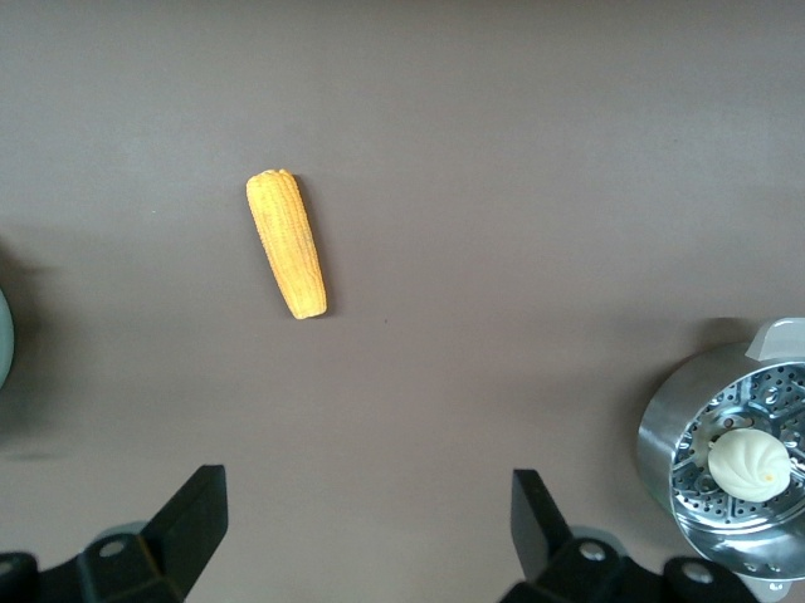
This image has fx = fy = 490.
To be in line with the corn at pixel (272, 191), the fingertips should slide 11.8 centimetres to the left.
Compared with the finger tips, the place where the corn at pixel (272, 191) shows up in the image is higher.
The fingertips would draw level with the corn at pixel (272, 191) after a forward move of 33.4 centimetres.
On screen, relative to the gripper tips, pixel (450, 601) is lower.
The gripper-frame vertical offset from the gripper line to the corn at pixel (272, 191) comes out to 13.3 centimetres up.
